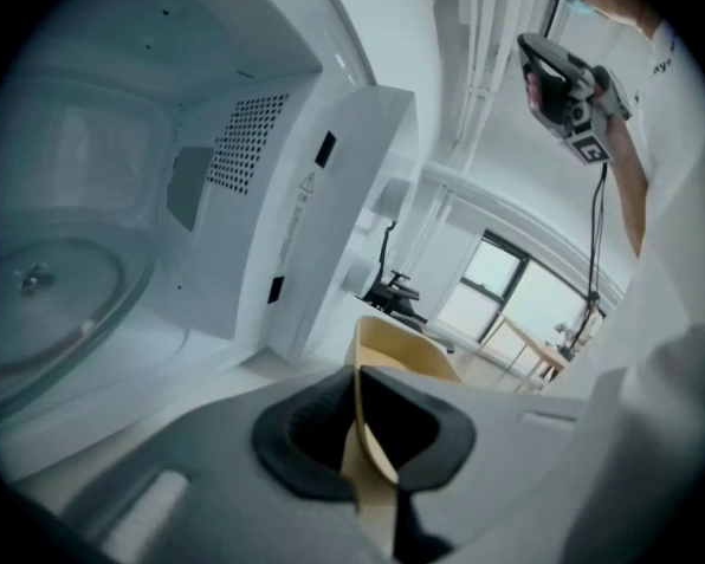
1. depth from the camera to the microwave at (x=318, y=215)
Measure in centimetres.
12.4 centimetres from the camera.
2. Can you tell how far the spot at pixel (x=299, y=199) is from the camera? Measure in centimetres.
Somewhere near 11.4 centimetres.
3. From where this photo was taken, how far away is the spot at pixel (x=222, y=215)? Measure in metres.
About 0.103 metres from the camera.
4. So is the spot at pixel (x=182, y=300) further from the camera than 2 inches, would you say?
Yes.
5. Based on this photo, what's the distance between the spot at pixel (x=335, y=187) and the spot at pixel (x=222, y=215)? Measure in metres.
I get 0.082 metres.
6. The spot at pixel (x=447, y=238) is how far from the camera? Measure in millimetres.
The depth is 2756 millimetres.
